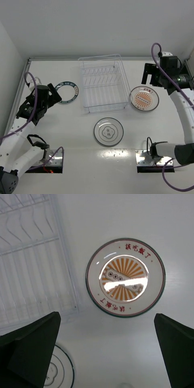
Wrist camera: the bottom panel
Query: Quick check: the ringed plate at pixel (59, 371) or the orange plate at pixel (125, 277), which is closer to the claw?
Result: The orange plate.
